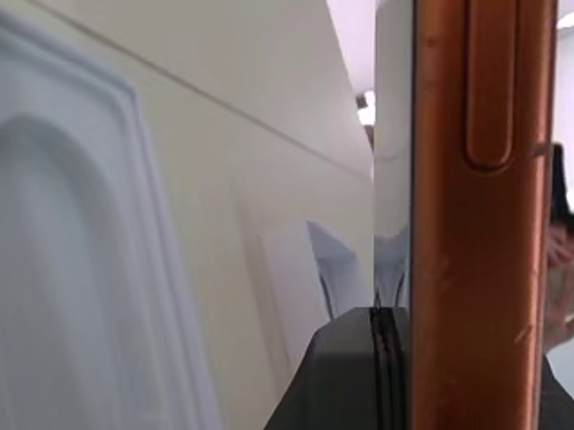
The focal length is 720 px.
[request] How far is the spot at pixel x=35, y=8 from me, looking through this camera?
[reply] 9.4 inches
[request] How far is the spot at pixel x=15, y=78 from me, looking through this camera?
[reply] 8.4 inches
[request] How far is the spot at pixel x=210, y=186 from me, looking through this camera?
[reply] 12.9 inches
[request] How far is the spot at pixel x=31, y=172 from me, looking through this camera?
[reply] 8.1 inches
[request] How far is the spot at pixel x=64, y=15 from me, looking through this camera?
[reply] 10.0 inches
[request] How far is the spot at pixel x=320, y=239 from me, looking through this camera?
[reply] 15.9 inches
